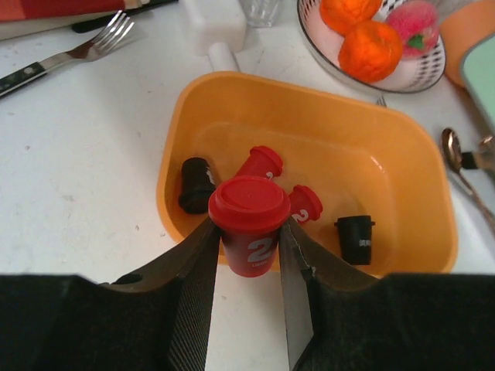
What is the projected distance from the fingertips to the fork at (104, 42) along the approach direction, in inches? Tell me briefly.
Close to 9.4 inches.
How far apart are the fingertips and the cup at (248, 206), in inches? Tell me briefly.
Around 0.9 inches, I'd say.
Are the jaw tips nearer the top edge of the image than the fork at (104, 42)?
No.
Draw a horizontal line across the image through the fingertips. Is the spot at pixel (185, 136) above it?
Yes.
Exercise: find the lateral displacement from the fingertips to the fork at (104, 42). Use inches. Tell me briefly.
Probably 5.9 inches left.
